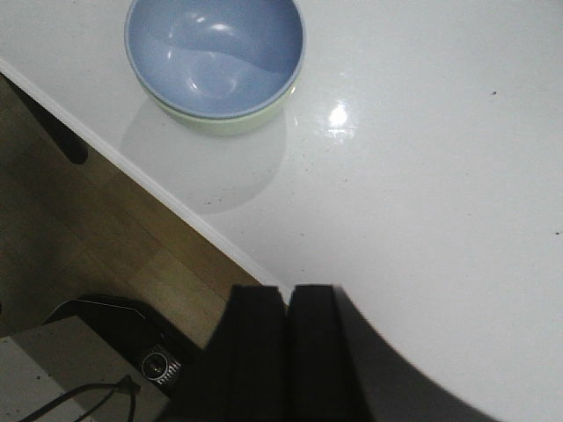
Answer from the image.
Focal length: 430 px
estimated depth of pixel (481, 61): 41.6 centimetres.
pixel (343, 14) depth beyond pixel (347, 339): 34.5 centimetres.
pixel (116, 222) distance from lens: 115.9 centimetres.
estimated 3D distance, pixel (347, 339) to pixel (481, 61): 40.7 centimetres.
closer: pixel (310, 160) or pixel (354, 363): Pixel (354, 363).
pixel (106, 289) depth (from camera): 109.5 centimetres.
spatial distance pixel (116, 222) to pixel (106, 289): 17.6 centimetres.
